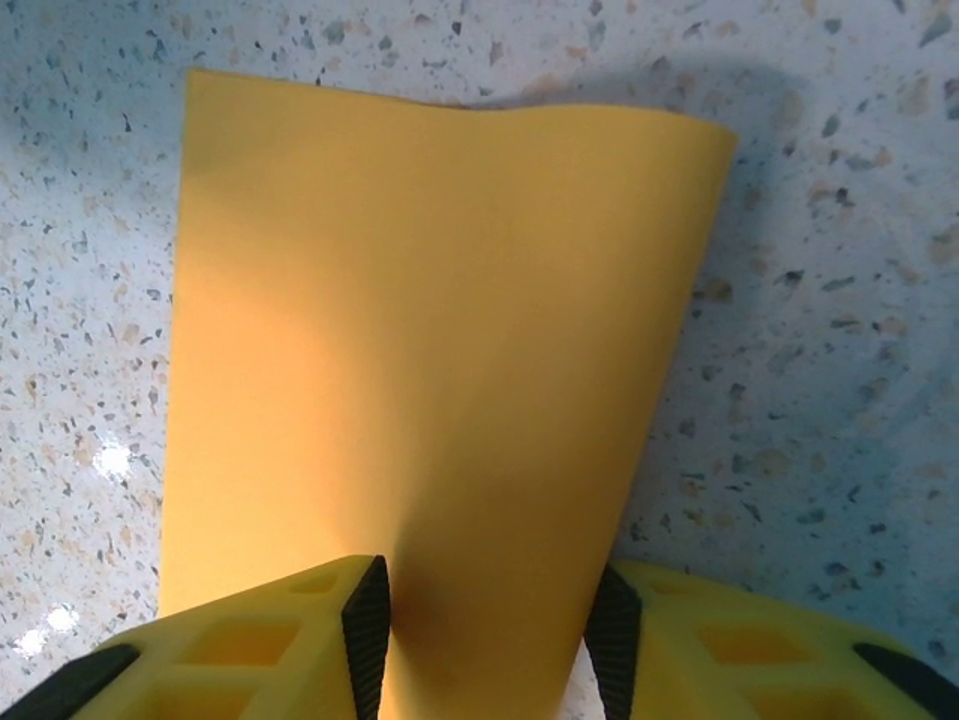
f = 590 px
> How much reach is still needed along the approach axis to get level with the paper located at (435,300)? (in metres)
0.016
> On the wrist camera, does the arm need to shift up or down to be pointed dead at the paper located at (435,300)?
up
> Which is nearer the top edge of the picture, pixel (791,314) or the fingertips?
pixel (791,314)
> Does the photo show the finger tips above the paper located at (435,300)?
no
